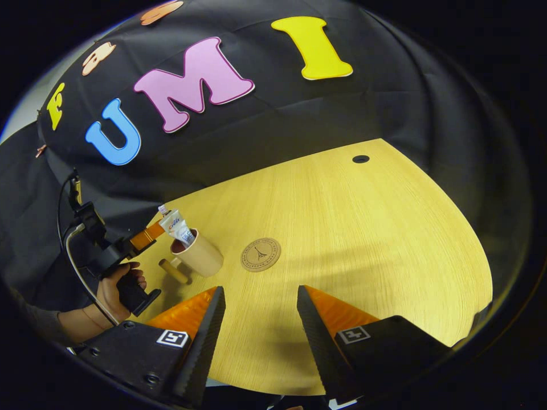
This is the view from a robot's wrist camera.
**Work out how far pixel (300, 246) is from pixel (106, 220). Give it in cm. Number only.**
107.0

**Tell me the distance between the camera and pixel (300, 246). Give it in cm. Number only.**
31.9

**Find the depth of pixel (407, 262). Give it in cm. Number only.**
19.7

